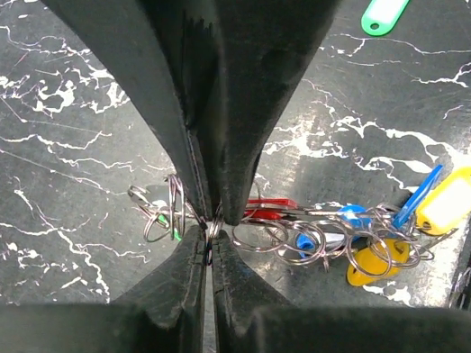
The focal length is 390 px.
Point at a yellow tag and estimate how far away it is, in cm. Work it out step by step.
Location: (461, 192)
Endpoints: (437, 186), (465, 214)
Size in pixels = √((465 - 437)² + (214 - 186)²) = 40 px
Actual size ≈ 2.1 cm
Distance = focal length · actual size / size in pixels = 390 · 2.1 / 40 = 20.5 cm
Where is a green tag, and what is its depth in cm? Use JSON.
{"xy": [382, 14], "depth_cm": 26.6}
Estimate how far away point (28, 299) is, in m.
0.300
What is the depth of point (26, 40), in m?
0.370
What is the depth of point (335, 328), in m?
0.032
